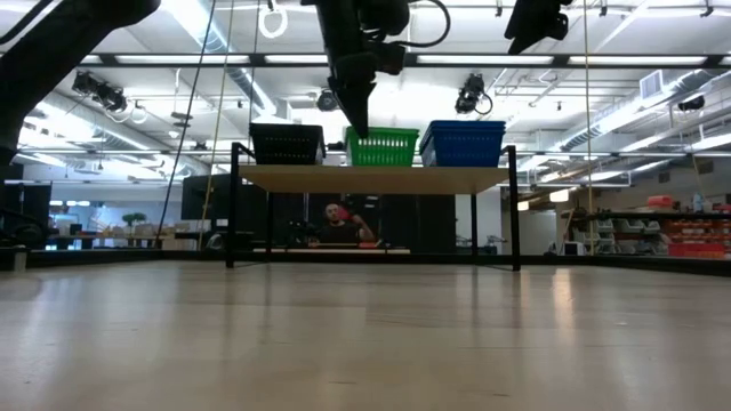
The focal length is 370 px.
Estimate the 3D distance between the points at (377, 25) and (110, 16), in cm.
34.1
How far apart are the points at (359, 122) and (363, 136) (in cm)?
2.2
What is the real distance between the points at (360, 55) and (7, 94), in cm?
37.9
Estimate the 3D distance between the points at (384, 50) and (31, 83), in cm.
41.6
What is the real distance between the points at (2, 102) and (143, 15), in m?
0.189
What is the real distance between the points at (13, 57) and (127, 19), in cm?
12.7
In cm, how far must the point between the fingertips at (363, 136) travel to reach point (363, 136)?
0.6
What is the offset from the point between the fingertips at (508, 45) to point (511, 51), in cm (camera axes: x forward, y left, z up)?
1.6, -0.9, -0.3
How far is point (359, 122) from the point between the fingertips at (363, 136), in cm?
2.4
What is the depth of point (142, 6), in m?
0.463
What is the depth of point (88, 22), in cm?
41.7
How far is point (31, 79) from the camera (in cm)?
39.6
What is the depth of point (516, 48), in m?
0.519
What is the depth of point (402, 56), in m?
0.535
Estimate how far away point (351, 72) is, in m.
0.462
